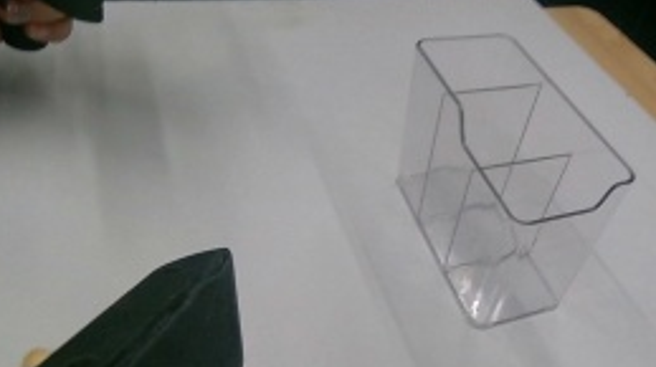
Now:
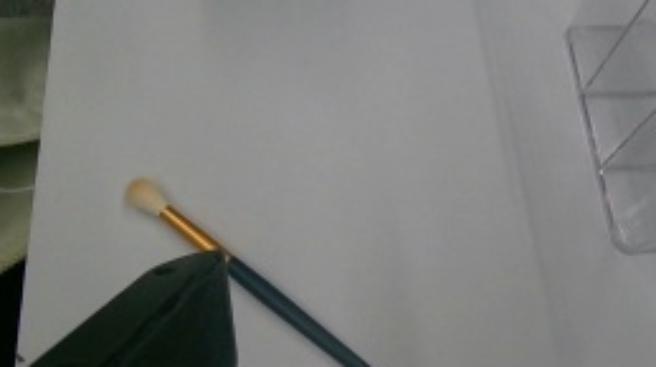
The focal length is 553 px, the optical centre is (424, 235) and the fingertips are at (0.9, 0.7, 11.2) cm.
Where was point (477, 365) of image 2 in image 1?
out of view
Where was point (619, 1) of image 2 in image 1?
[417, 143]
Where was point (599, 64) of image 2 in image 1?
[421, 193]
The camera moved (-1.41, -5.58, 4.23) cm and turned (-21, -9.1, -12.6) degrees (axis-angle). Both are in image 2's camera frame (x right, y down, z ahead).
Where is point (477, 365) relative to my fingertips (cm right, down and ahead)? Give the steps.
Same point in image 1: out of view, so can't triangulate
Depth by eye ≈ 22.9 cm
Right of the camera = (x − centre x) × depth / focal length = (477 − 424) × 22.9 / 553 = 2.2 cm
Down from the camera = (y − centre y) × depth / focal length = (365 − 235) × 22.9 / 553 = 5.4 cm
Offset = (right, down, depth) − fingertips = (2.2, 5.4, 22.9) − (0.9, 0.7, 11.2) = (1.3, 4.7, 11.7) cm
Between the fingers? no
